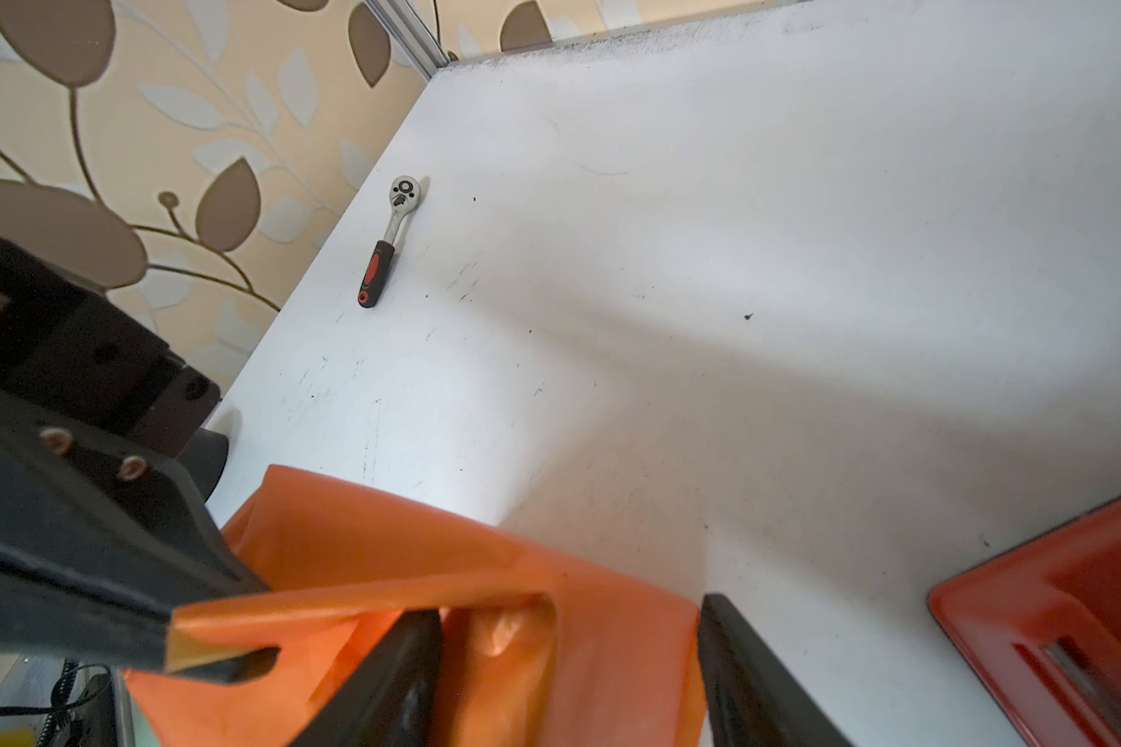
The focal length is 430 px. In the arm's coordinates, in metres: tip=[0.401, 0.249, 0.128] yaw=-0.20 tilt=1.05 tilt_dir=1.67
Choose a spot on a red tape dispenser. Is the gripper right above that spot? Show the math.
Red tape dispenser: pixel (1073, 632)
Spot straight below the gripper: (566, 619)
Error right in the picture ≈ 0.098 m
Error up in the picture ≈ -0.002 m
Picture right, in the arm's axes = (cos(yaw), sin(yaw)) = (cos(-0.20), sin(-0.20)) = (0.980, -0.199)
Picture up, in the arm's axes = (-sin(yaw), cos(yaw)) = (0.199, 0.980)
Move = error right * picture right + error up * picture up = 0.098 * (0.980, -0.199) + (-0.002) * (0.199, 0.980) = (0.096, -0.021) m
Target = tip + move = (0.401, 0.249) + (0.096, -0.021) = (0.497, 0.228) m
Distance to move = sqrt(0.096^2 + (-0.021)^2) = 0.098 m
Lined up (within 0.02 m)? 0.098 >= 0.02, so no
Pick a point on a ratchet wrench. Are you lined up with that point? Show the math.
Ratchet wrench: pixel (388, 238)
Spot straight below the gripper: (566, 619)
Error right in the picture ≈ -0.264 m
Error up in the picture ≈ 0.332 m
Picture right, in the arm's axes = (cos(yaw), sin(yaw)) = (cos(-0.20), sin(-0.20)) = (0.980, -0.199)
Picture up, in the arm's axes = (-sin(yaw), cos(yaw)) = (0.199, 0.980)
Move = error right * picture right + error up * picture up = -0.264 * (0.980, -0.199) + 0.332 * (0.199, 0.980) = (-0.193, 0.378) m
Target = tip + move = (0.401, 0.249) + (-0.193, 0.378) = (0.208, 0.627) m
Distance to move = sqrt((-0.193)^2 + 0.378^2) = 0.424 m
Lined up (within 0.02 m)? 0.424 >= 0.02, so no
